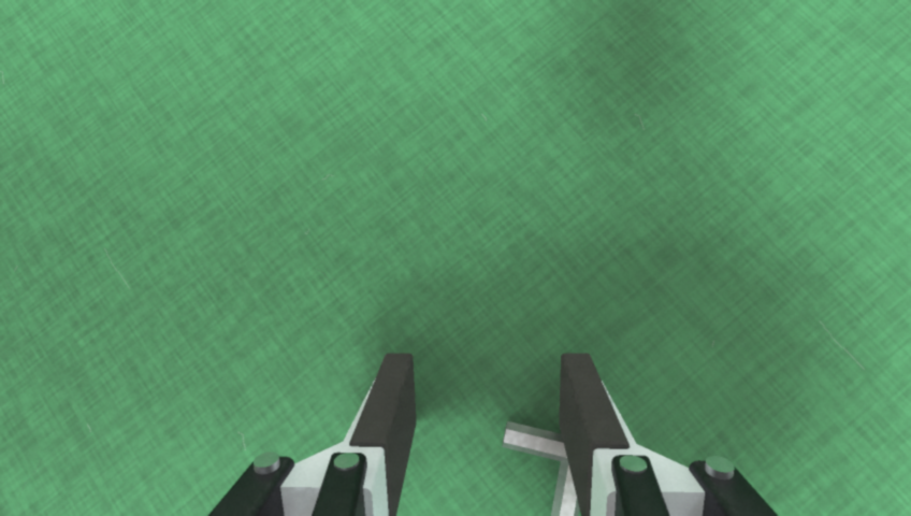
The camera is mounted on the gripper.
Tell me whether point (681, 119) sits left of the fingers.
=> nope
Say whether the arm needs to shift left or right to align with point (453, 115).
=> left
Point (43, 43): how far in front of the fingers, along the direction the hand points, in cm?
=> 5.9 cm
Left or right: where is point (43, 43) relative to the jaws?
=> left
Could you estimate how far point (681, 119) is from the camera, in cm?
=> 16.2 cm
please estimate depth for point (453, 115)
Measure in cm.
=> 16.8 cm
